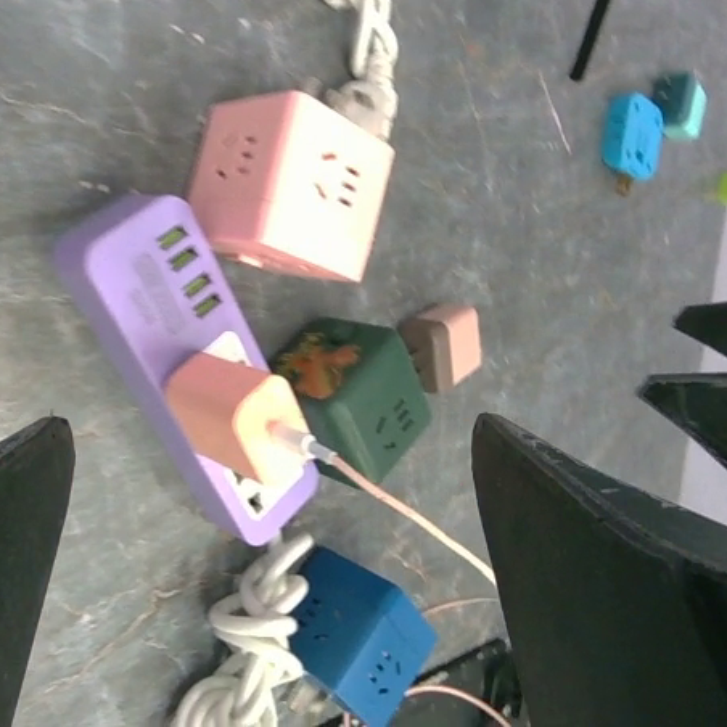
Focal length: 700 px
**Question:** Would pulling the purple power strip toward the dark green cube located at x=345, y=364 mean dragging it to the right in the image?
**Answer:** yes

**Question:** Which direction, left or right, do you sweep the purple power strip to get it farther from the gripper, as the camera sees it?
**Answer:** left

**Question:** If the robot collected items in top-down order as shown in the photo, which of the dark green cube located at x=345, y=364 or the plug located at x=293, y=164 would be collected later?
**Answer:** the dark green cube

